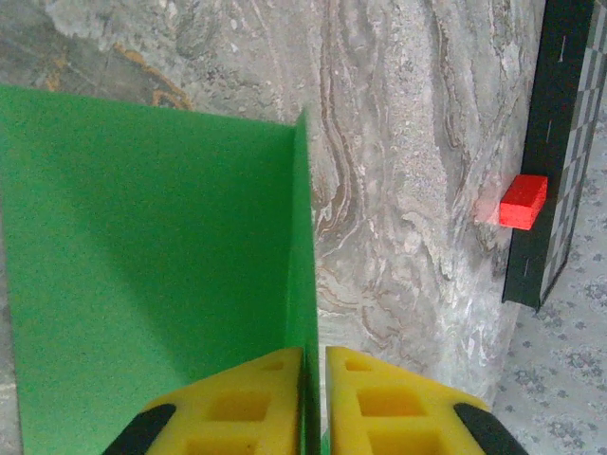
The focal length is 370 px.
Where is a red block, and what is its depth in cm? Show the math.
Pixel: (524, 199)
Opposite edges: (506, 192), (540, 209)
Span in pixels = sqrt((540 - 506)**2 + (209 - 192)**2) = 38 px
Real span ~ 3.8 cm
Depth = focal length * real span / span in pixels = 370 * 3.8 / 38 = 37.0 cm
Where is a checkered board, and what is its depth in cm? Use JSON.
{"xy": [586, 125], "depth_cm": 45.7}
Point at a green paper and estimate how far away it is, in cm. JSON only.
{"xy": [158, 229], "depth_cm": 11.0}
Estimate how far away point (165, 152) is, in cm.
10.8
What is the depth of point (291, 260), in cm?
14.1
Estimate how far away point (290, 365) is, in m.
0.079
